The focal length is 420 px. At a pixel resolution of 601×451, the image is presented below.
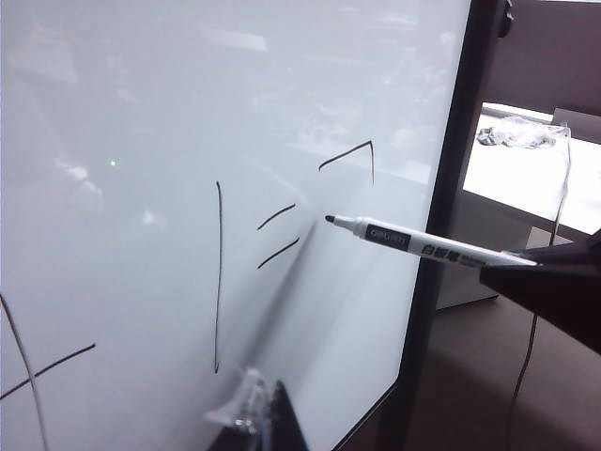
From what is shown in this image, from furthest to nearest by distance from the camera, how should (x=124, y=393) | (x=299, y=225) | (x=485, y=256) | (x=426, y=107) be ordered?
1. (x=426, y=107)
2. (x=299, y=225)
3. (x=485, y=256)
4. (x=124, y=393)

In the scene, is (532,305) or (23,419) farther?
(532,305)

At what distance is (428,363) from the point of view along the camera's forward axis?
1477 millimetres

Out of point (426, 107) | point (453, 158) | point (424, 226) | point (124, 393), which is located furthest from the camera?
point (424, 226)

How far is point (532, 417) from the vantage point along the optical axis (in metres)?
1.298

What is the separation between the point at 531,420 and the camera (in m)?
1.288

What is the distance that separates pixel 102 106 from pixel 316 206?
15.7cm

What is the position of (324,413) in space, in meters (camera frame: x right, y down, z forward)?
(0.016, 0.187, 0.428)

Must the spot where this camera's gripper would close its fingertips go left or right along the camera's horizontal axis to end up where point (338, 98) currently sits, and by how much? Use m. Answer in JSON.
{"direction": "right", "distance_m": 0.028}

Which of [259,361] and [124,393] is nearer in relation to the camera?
[124,393]

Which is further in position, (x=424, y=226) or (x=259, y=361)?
(x=424, y=226)

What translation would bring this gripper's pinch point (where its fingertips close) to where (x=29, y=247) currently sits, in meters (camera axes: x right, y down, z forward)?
(-0.095, -0.030, 0.065)

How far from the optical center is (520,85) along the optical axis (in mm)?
1358

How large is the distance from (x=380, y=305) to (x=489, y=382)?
1183mm

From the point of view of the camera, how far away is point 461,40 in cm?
36.6

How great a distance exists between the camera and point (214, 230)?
22.8 cm

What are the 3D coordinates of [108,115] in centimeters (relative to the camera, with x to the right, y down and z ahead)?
(-7.7, -4.3, 16.5)

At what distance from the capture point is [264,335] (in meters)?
0.299

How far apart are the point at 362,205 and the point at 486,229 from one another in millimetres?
1365

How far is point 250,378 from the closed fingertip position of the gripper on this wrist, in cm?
22.3

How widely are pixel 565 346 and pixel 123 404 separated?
68.14 inches

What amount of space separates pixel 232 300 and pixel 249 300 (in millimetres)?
15

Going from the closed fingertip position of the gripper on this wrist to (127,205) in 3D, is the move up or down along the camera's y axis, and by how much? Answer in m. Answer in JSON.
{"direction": "up", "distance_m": 0.047}

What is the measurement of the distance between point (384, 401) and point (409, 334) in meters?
0.104

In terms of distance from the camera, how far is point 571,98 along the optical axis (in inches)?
49.85

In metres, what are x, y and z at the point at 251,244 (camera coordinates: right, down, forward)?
(-0.034, 0.011, 0.254)

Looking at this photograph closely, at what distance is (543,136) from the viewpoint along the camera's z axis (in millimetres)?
1166
